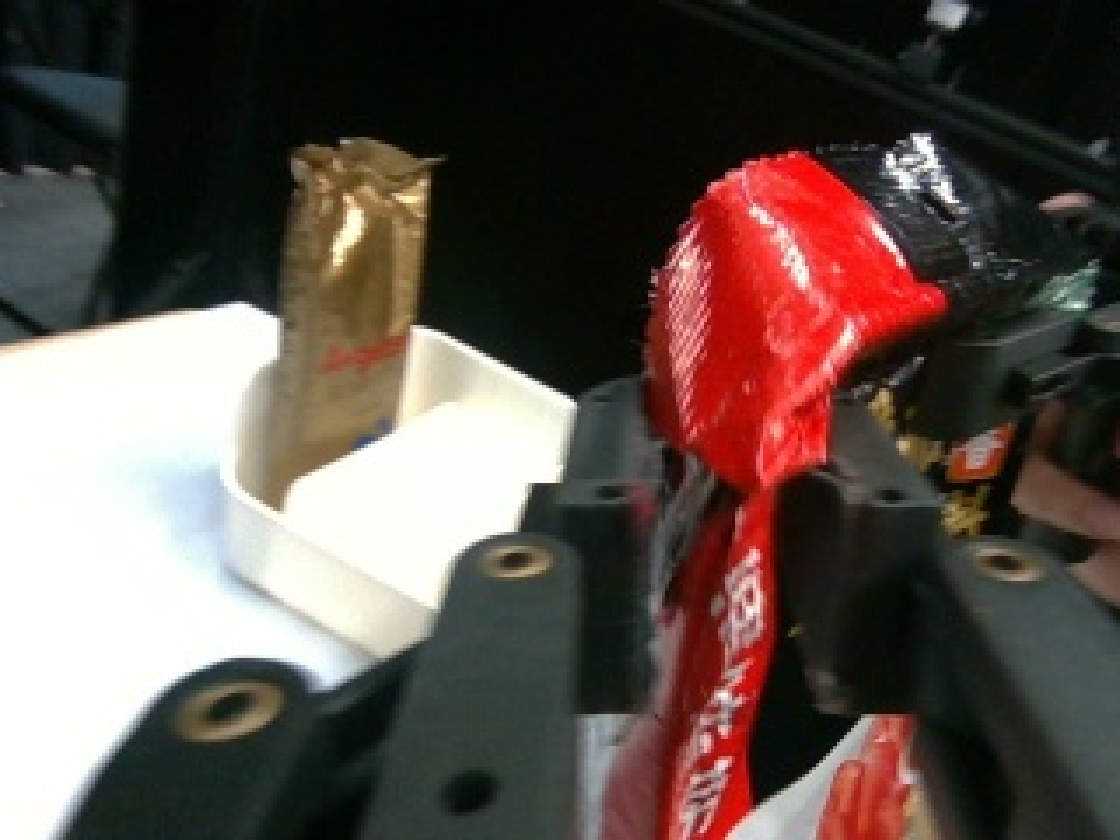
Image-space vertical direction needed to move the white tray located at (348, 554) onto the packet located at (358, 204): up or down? up
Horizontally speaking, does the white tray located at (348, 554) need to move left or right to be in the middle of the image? right
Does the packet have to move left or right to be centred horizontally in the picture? right
